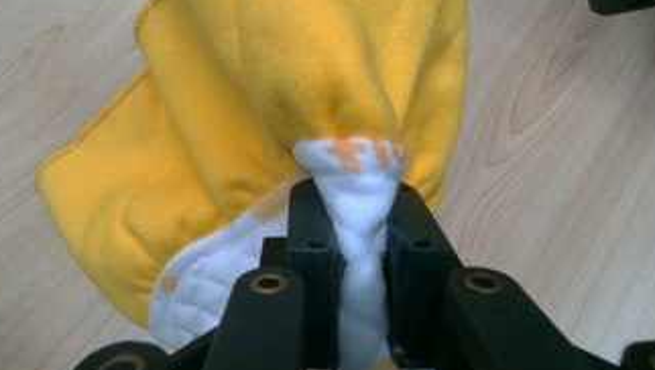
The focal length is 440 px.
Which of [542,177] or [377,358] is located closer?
[377,358]

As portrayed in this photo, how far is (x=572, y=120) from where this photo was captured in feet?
0.928

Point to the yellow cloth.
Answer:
[300,76]

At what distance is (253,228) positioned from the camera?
0.115m

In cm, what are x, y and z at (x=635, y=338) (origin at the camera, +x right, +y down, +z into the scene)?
(16.3, 8.2, 24.1)

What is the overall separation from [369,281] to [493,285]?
0.078 ft

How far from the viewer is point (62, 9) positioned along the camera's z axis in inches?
11.26

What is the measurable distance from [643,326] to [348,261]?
23.4cm

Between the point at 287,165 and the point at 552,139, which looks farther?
the point at 552,139

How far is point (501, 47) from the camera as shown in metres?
0.298

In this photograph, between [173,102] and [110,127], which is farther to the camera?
[110,127]

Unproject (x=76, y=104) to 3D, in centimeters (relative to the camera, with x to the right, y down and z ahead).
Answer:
(-15.5, -5.0, 26.3)

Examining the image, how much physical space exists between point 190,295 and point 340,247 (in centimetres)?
6.3

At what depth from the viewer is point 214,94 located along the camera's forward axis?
0.116 metres

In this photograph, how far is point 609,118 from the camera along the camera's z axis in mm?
285

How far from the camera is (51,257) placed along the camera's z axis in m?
0.232

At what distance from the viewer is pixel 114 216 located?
0.145 m

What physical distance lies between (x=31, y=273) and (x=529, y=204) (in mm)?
282
